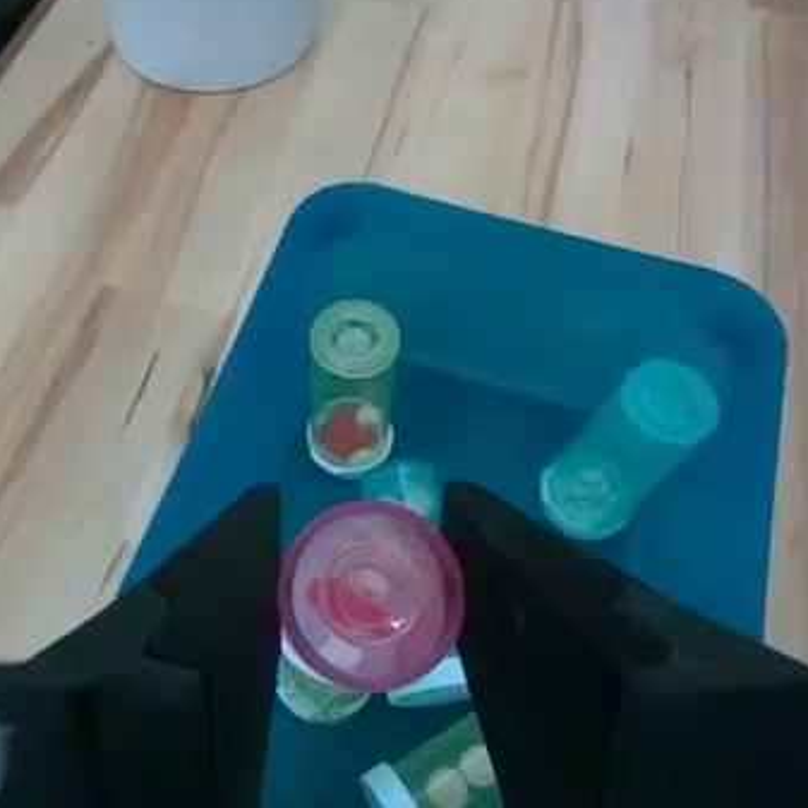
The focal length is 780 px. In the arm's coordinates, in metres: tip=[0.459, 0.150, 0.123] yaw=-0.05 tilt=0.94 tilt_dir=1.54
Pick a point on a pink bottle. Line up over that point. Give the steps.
Pink bottle: pixel (372, 593)
Spot straight below the gripper: (372, 519)
Error right in the image ≈ -0.001 m
Error up in the image ≈ -0.014 m
Image right, in the arm's axes = (cos(yaw), sin(yaw)) = (cos(-0.05), sin(-0.05)) = (0.999, -0.050)
Image up, in the arm's axes = (-sin(yaw), cos(yaw)) = (0.050, 0.999)
Move = error right × image right + error up × image up = -0.001 × (0.999, -0.050) + (-0.014) × (0.050, 0.999) = (-0.002, -0.014) m
Goal = tip + move = (0.459, 0.150) + (-0.002, -0.014) = (0.457, 0.136) m
Distance to move = √((-0.002)² + (-0.014)²) = 0.014 m
Lined up to begin with (within 0.02 m)? 0.014 < 0.02, so yes
